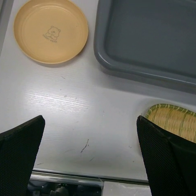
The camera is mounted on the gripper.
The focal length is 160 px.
Estimate how far the yellow-green fan-shaped dish at [182, 122] sits to the left or right of the gripper tips.
A: right: 25.3 centimetres
B: left: 25.3 centimetres
Answer: A
Give me the range from the camera to the yellow-green fan-shaped dish at [182, 122].
A: 90.2 centimetres
B: 45.8 centimetres
C: 177.7 centimetres
Answer: B
